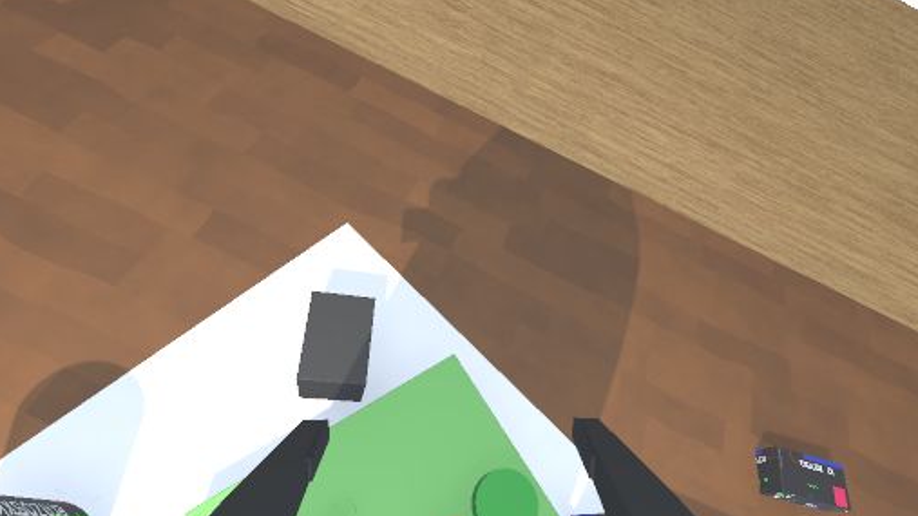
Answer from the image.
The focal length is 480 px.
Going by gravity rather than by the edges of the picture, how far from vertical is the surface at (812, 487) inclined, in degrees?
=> approx. 89°
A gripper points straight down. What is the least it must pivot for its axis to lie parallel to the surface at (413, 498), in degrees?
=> approx. 90°
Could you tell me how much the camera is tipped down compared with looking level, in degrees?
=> approx. 57°
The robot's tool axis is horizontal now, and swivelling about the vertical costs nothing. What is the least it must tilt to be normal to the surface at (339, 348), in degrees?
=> approx. 90°
